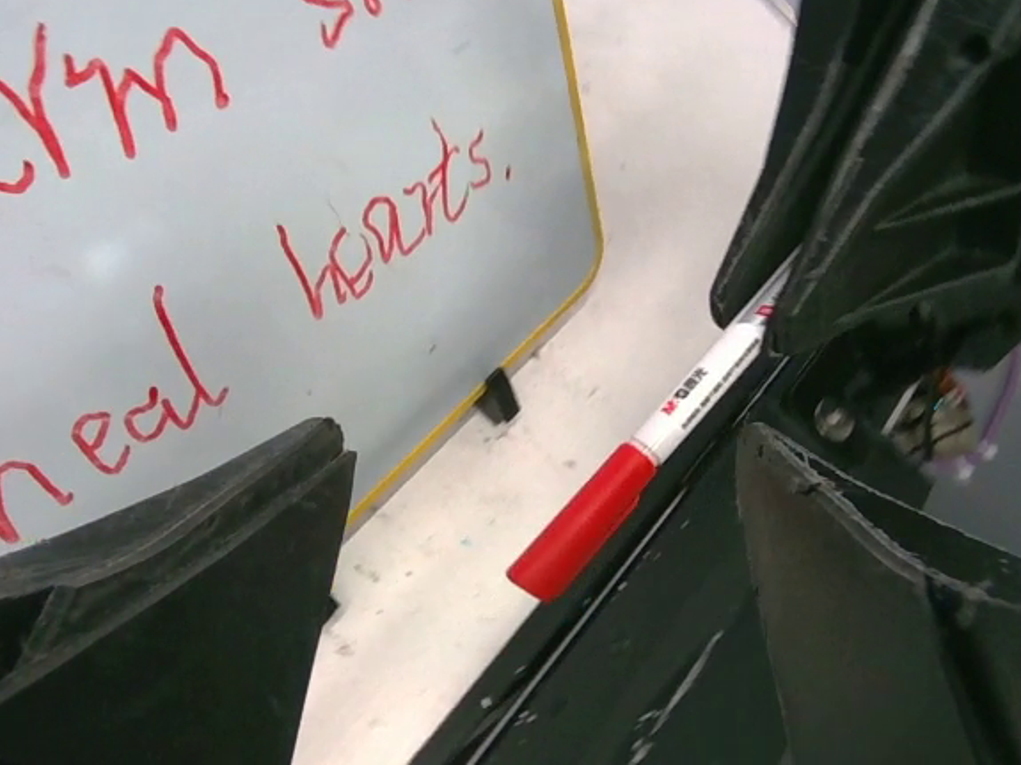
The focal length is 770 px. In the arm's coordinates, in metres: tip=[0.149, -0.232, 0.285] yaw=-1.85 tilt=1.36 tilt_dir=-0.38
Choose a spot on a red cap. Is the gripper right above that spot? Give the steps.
Red cap: pixel (560, 552)
Where the gripper would land: (333, 605)
Gap right in the image: about 0.015 m
Gap up in the image: about -0.017 m (measured parallel to the ground, though from here the point appears above the landing spot)
Image right, in the arm's axes = (cos(yaw), sin(yaw)) = (cos(-1.85), sin(-1.85)) = (-0.276, -0.961)
Image up, in the arm's axes = (-sin(yaw), cos(yaw)) = (0.961, -0.276)
Move = gap right * image right + gap up * image up = 0.015 * (-0.276, -0.961) + (-0.017) * (0.961, -0.276) = (-0.020, -0.010) m
Goal = tip + move = (0.149, -0.232) + (-0.020, -0.010) = (0.129, -0.242) m
Distance to move = sqrt((-0.020)^2 + (-0.010)^2) = 0.022 m
Lined up (within 0.02 m)? 0.022 >= 0.02, so no
